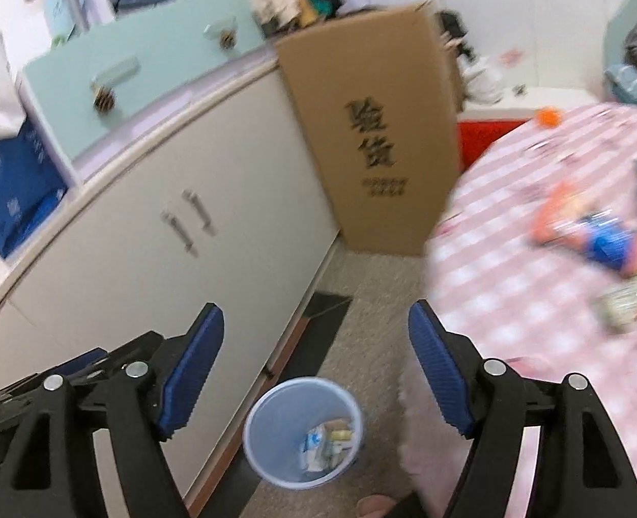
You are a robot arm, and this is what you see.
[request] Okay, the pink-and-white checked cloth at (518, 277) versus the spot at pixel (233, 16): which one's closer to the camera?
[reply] The pink-and-white checked cloth at (518, 277).
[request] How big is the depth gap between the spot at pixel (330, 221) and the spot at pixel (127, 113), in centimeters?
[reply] Around 63.9 cm.
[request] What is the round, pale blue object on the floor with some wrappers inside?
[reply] A trash bin.
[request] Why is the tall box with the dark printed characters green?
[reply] It isn't green; it's brown.
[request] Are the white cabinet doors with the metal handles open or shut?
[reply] Shut
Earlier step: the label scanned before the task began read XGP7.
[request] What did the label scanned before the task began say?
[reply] The scanned label read XGP7.
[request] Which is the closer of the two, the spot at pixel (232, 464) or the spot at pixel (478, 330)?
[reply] The spot at pixel (478, 330).
